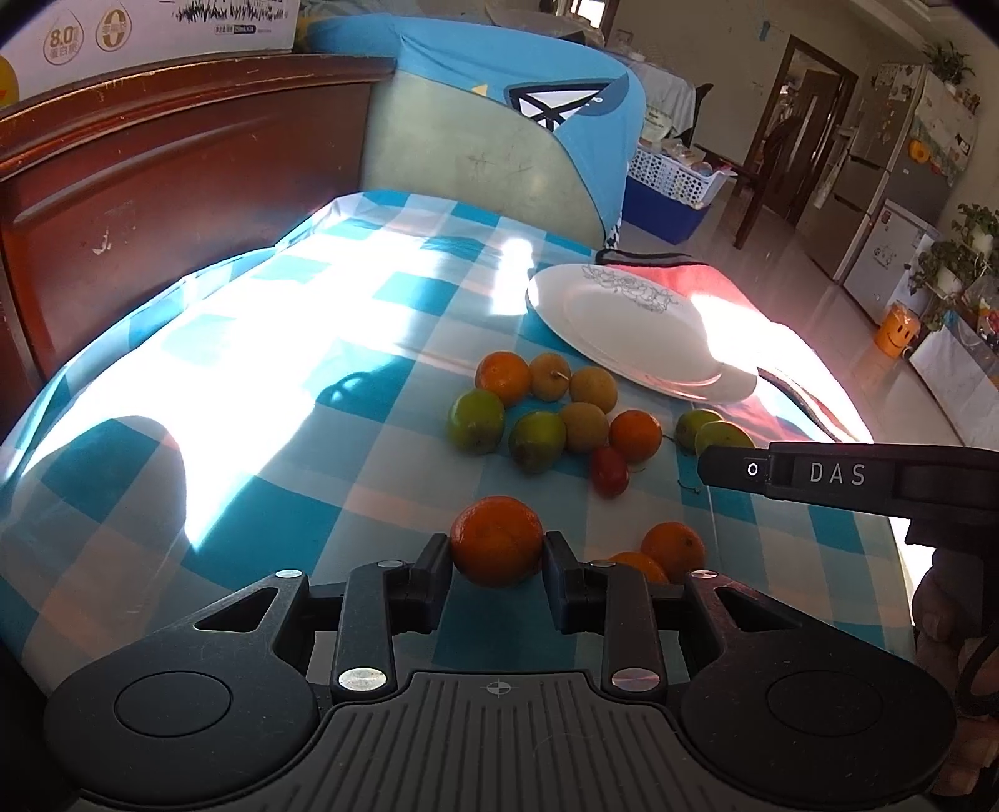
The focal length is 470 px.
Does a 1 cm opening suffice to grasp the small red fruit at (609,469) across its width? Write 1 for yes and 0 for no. 0
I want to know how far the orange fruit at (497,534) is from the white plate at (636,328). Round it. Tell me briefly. 29 cm
